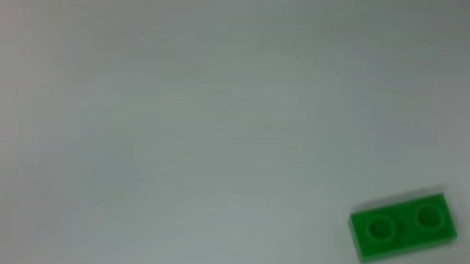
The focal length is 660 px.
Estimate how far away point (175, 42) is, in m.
0.27
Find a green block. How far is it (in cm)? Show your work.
Location: (402, 226)
Opposite edges: (353, 239), (451, 215)
Size in the image = √((451 - 353)² + (239 - 215)²) = 101 px
Actual size ≈ 3.5 cm
Distance = focal length × actual size / size in the image = 660 × 3.5 / 101 = 22.9 cm
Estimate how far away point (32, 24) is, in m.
0.28
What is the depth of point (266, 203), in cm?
24.5
